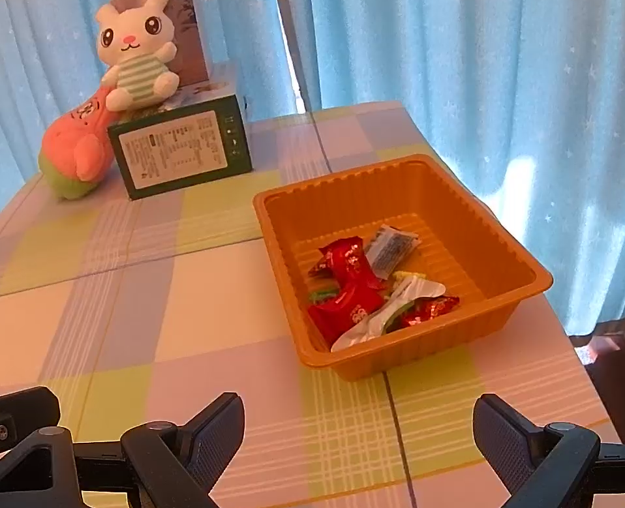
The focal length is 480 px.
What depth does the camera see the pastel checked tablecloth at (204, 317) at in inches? 19.6
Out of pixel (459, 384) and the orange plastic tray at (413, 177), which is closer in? pixel (459, 384)
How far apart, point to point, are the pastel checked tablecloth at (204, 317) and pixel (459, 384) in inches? 10.4
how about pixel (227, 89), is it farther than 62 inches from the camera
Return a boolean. false
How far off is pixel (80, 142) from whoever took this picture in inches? 28.8
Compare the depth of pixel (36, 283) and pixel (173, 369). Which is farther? pixel (36, 283)
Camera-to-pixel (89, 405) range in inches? 16.5
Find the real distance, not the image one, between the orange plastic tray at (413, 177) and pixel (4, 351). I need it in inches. 21.2
